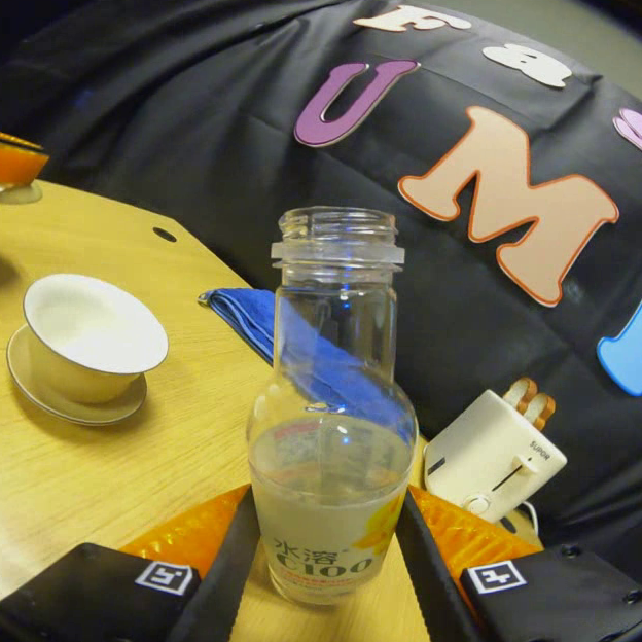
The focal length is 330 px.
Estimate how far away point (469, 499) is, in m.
0.313
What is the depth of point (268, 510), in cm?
10.4
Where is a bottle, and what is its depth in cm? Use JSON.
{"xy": [333, 427], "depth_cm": 9.6}
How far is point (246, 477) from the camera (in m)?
0.203
